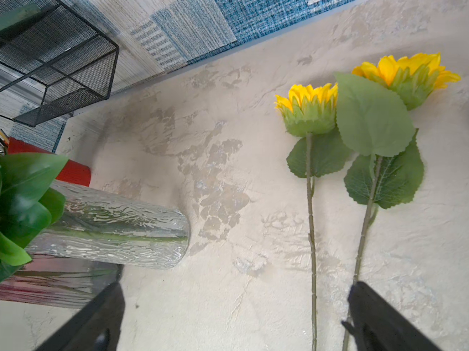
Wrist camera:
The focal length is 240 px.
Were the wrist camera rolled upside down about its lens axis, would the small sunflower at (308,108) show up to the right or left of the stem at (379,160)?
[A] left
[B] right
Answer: [B]
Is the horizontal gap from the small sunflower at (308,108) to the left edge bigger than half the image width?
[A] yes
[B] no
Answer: [A]
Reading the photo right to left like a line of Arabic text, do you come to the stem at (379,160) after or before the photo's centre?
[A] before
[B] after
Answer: [A]
